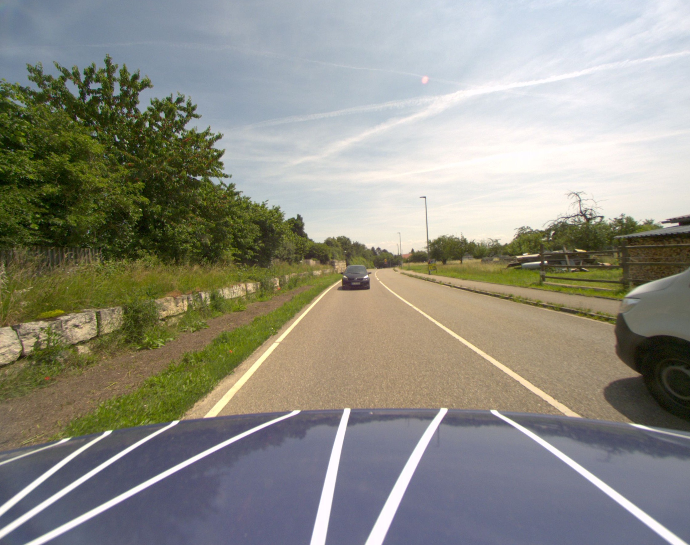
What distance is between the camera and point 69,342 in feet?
16.3

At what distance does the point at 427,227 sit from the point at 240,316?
77.9 ft

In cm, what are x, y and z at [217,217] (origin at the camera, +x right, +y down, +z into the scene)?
(-592, -257, 1336)

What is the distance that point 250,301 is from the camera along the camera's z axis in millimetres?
12868

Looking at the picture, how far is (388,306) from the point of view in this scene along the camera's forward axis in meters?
10.9

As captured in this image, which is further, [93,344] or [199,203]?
[199,203]

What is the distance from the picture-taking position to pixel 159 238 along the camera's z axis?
10.0 metres

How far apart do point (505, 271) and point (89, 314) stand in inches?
937

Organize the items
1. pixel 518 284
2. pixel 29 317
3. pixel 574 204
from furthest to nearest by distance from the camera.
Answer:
pixel 574 204 → pixel 518 284 → pixel 29 317

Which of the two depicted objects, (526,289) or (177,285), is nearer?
(177,285)

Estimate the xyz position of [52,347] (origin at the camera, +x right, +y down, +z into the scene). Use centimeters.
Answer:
(-450, 115, 450)

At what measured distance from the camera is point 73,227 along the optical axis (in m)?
7.06

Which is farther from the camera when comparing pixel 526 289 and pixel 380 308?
pixel 526 289

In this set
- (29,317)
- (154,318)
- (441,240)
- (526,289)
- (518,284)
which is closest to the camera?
(29,317)

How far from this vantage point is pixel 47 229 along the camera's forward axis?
6.53 metres

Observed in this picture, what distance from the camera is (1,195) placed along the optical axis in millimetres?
5969

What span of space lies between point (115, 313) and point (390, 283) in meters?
18.2

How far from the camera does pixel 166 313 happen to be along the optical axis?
24.3ft

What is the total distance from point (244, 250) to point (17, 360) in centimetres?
1316

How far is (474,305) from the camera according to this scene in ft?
34.0

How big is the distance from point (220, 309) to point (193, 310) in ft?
4.20

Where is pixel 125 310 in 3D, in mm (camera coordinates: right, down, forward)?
(-4538, 783, 5995)

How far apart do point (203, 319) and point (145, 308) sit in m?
2.46
